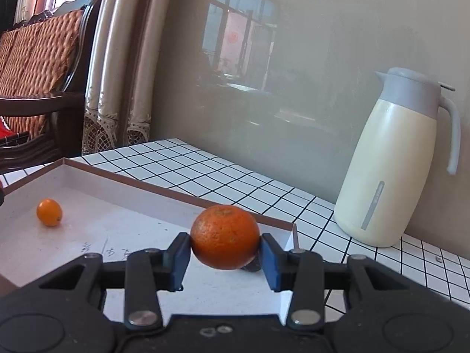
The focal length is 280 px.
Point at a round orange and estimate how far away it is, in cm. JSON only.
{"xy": [224, 233], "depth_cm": 13.5}
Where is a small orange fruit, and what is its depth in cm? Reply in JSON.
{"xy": [49, 211], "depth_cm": 27.1}
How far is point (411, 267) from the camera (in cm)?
34.4
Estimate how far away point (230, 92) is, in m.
0.628
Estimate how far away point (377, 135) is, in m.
0.367
